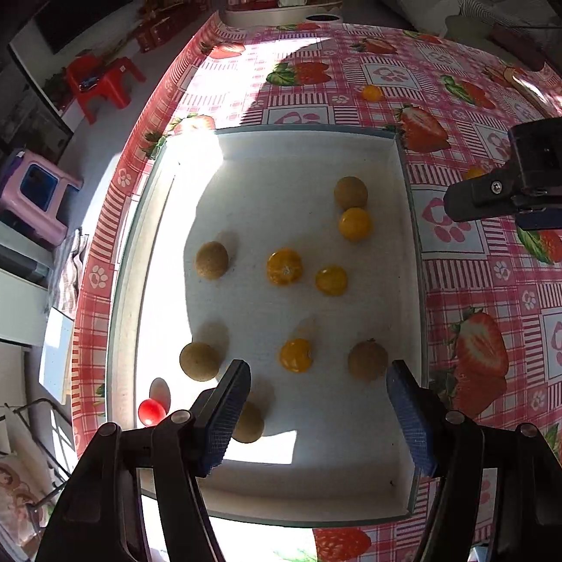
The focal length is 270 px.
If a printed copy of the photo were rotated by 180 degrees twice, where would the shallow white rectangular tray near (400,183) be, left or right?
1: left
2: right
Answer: 2
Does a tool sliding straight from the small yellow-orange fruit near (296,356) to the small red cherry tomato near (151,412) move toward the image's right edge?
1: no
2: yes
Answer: 1
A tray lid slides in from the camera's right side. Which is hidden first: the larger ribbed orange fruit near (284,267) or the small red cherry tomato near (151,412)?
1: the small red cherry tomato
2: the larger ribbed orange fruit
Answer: 2
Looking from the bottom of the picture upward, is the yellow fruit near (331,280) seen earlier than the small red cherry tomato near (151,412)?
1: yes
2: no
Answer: 2
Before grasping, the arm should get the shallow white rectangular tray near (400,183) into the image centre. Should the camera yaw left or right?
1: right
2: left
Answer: 1
